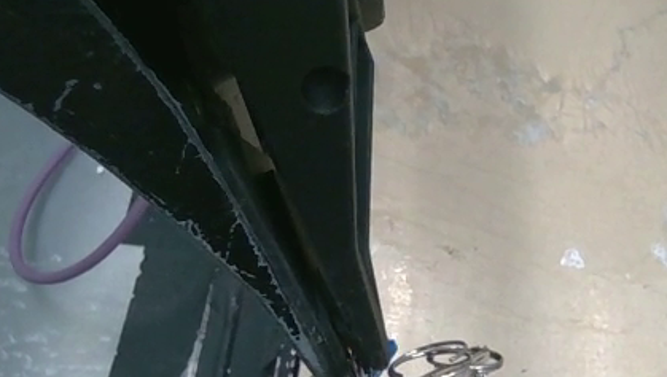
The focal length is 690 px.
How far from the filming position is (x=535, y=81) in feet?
1.848

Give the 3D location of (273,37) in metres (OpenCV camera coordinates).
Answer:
(-0.008, -0.021, 0.100)

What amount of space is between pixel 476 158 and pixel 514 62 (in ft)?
0.342

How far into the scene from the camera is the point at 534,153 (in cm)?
52.7

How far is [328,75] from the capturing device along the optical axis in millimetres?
111

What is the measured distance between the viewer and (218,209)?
12.3cm

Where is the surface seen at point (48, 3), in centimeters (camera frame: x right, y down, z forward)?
(-3.3, -2.2, 8.7)

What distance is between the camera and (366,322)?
14.7 centimetres

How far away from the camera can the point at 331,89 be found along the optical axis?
0.371ft

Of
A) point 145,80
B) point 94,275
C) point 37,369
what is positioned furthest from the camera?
point 94,275

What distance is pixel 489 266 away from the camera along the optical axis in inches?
18.84

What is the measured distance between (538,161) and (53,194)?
35.1cm

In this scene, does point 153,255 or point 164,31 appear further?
point 153,255

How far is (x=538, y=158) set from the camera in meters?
0.525

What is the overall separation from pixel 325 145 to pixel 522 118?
1.492 feet

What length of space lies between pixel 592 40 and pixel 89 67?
1.857 ft

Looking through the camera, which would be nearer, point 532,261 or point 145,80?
point 145,80

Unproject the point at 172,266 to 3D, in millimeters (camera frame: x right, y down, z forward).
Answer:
(-105, 52, 467)

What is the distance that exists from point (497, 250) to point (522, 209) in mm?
41

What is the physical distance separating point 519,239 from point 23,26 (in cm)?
43.9

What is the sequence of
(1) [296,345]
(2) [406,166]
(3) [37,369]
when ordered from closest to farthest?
(1) [296,345]
(3) [37,369]
(2) [406,166]

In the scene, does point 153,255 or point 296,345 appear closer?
point 296,345

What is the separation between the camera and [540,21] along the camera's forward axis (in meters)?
0.598
